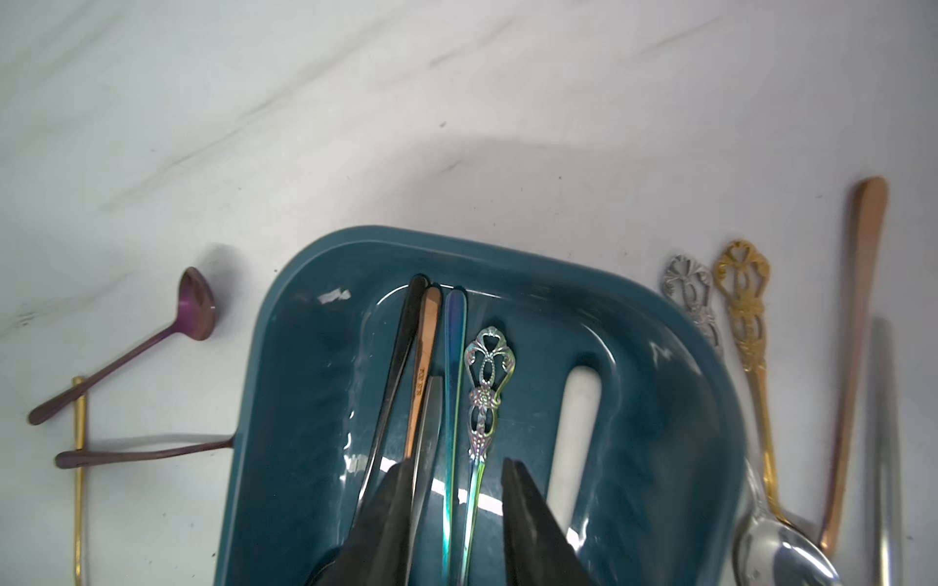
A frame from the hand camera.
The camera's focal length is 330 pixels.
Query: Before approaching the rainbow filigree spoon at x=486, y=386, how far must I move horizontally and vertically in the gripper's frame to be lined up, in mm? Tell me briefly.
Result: Shift 14 millimetres right and 25 millimetres down.
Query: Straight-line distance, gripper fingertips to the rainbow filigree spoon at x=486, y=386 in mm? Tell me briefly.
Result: Close to 72 millimetres.
